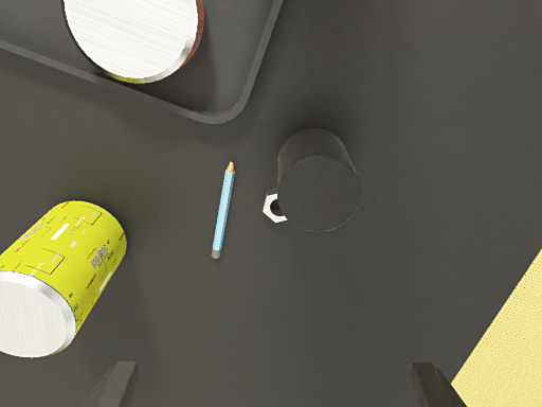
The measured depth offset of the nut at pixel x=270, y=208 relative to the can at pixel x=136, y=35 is 8.4 cm.
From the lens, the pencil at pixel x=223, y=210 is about 34.5 cm away.
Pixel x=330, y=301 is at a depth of 39.6 cm.
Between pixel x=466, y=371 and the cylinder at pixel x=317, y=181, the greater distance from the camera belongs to pixel x=466, y=371.
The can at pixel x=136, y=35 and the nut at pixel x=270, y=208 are 16.2 cm apart.
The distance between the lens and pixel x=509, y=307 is 127.6 cm.
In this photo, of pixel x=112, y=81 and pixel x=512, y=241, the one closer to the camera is pixel x=112, y=81.
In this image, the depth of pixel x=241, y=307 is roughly 40.1 cm.
